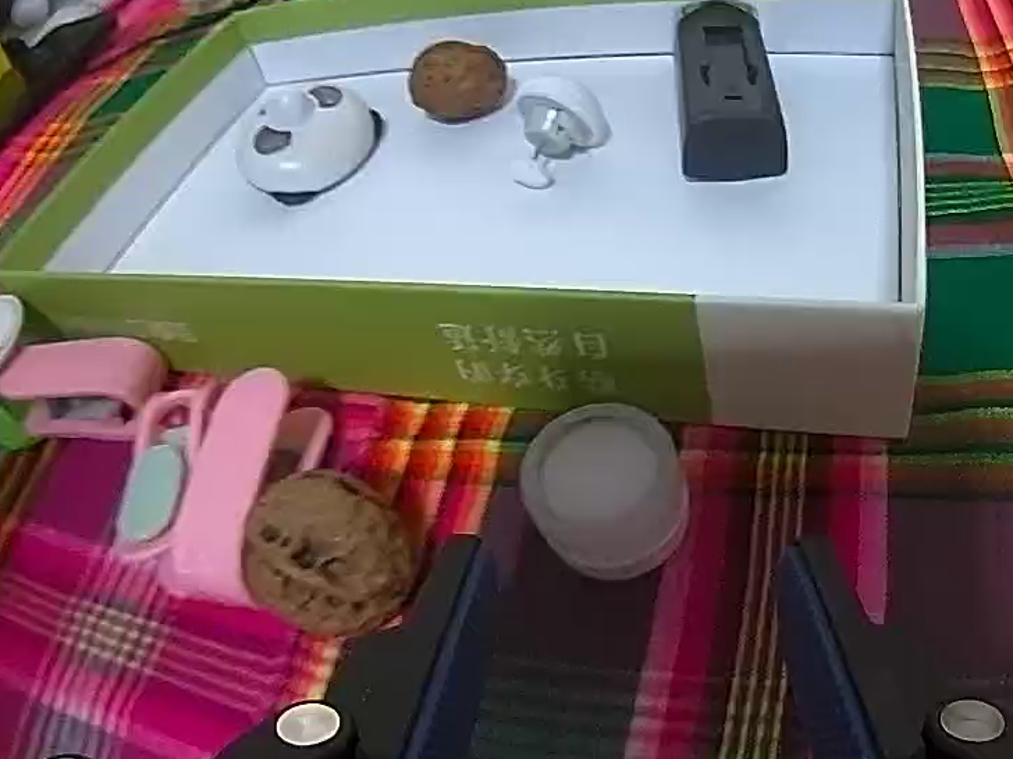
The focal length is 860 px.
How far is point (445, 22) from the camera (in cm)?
26.9
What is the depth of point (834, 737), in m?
0.084
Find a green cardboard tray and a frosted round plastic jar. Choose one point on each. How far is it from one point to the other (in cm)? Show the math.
Green cardboard tray: at (582, 359), depth: about 15.6 cm
Frosted round plastic jar: at (605, 491), depth: about 14.1 cm
Offset across the image: about 2.2 cm
Depth offset = 15.6 - 14.1 = 1.5 cm
Distance = sqrt(offset across the image^2 + depth offset^2) = sqrt(2.2^2 + 1.5^2) = 2.7 cm
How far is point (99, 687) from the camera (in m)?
0.144
